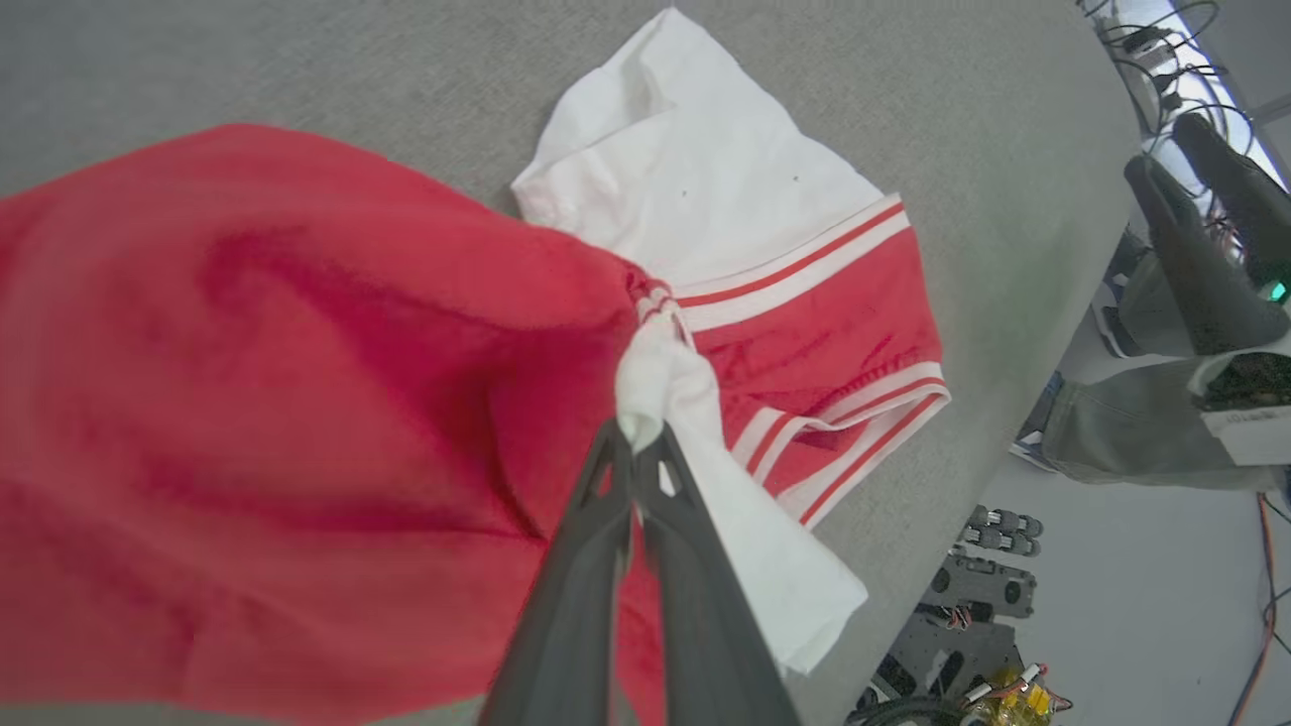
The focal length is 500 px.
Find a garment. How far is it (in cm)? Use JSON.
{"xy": [679, 174], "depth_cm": 19.5}
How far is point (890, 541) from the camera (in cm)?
23.6
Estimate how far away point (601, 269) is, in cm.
14.8
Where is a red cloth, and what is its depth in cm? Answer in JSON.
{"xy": [311, 349], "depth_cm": 14.3}
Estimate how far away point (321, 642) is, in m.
0.138
